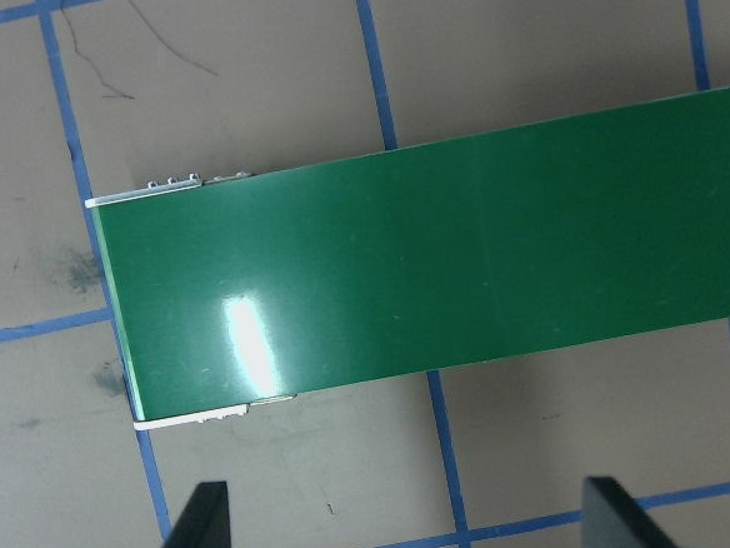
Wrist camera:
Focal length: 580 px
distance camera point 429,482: 47.2 cm.
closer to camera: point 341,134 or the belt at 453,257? The belt at 453,257.
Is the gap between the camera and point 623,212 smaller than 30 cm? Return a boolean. False
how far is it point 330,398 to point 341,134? 21.0 cm.
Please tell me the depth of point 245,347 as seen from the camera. 39.4 cm.
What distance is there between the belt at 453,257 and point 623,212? 11.6 cm.
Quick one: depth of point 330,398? 46.6 cm.
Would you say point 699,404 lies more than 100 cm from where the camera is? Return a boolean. False
